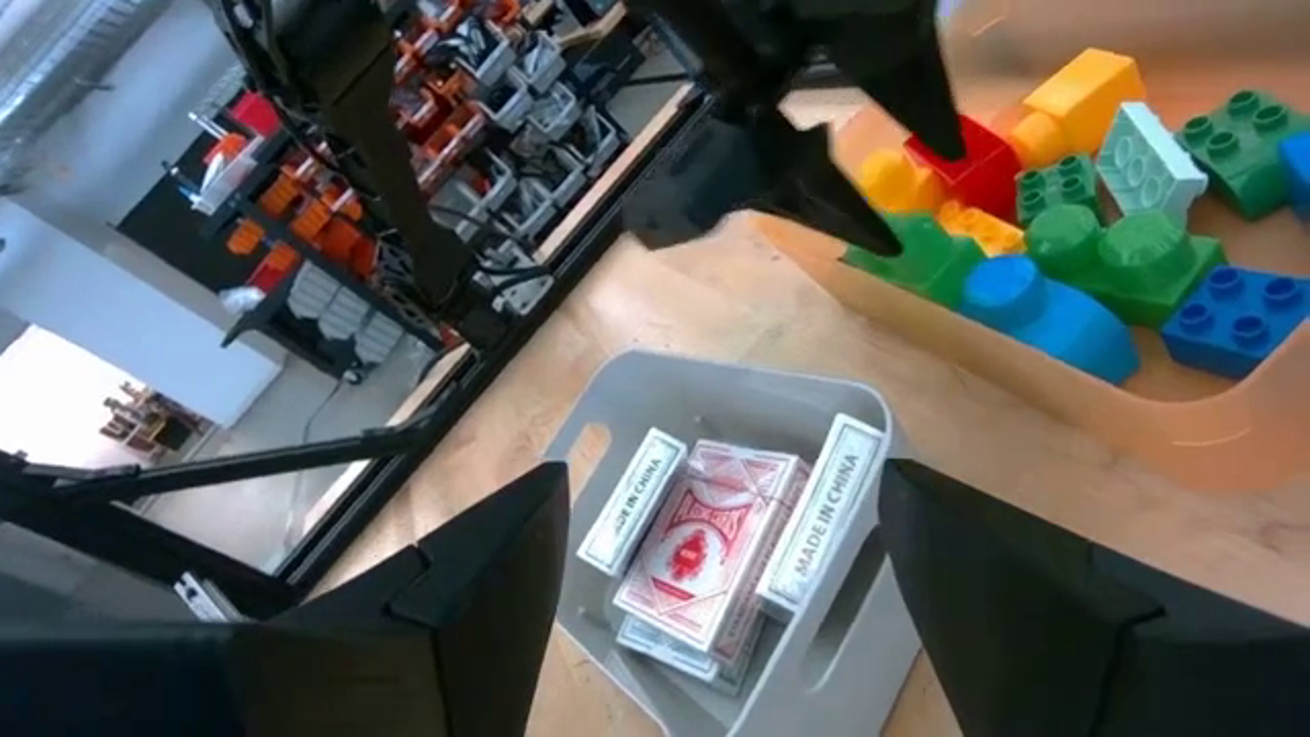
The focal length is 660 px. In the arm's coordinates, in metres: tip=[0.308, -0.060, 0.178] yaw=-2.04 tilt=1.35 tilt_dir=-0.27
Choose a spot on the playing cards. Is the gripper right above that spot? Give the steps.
Playing cards: pixel (707, 521)
Spot straight below the gripper: below the picture
Error right in the picture ≈ -0.095 m
Error up in the picture ≈ 0.122 m
Picture right, in the arm's axes = (cos(yaw), sin(yaw)) = (cos(-2.04), sin(-2.04)) = (-0.452, -0.892)
Picture up, in the arm's axes = (-sin(yaw), cos(yaw)) = (0.892, -0.452)
Move = error right × picture right + error up × picture up = -0.095 × (-0.452, -0.892) + 0.122 × (0.892, -0.452) = (0.152, 0.030) m
Target = tip + move = (0.308, -0.060) + (0.152, 0.030) = (0.460, -0.030) m
Length of the move = √(0.152² + 0.030²) = 0.155 m
Lined up (within 0.02 m)? 0.155 ≥ 0.02, so no
